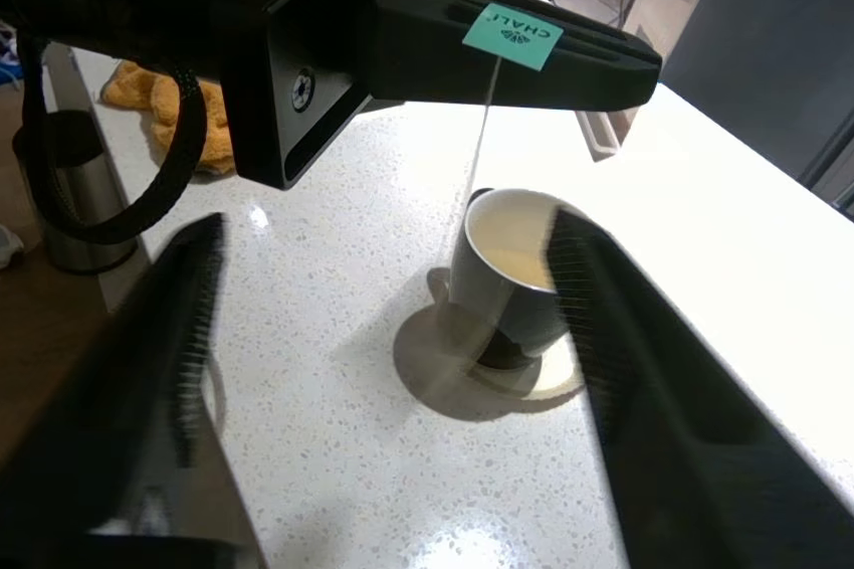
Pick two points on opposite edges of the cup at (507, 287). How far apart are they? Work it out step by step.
Real size ≈ 11.6 cm
Edge pixels: (507, 189), (507, 369)
Apparent size = 369 - 189 = 180 px
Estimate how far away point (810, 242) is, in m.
0.55
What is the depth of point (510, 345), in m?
0.41
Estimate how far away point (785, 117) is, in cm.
150.9
